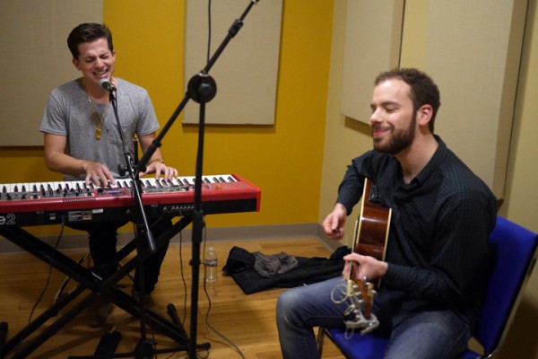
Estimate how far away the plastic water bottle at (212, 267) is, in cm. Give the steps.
Opposite edges: (211, 246), (211, 283)
Actual size parallel to the image plane ≈ 23.5 cm
Apparent size = 283 − 246 = 37 px
Focal length ≈ 600 px
Distance from the camera = focal length × actual size / apparent size = 600 × 23.5 / 37 = 381.1 cm
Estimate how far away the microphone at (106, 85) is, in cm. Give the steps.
Opposite edges: (101, 79), (113, 91)
Actual size parallel to the image plane ≈ 5.9 cm
Apparent size = √((113 − 101)² + (91 − 79)²) = 17 px
Distance from the camera = focal length × actual size / apparent size = 600 × 5.9 / 17 = 208.2 cm
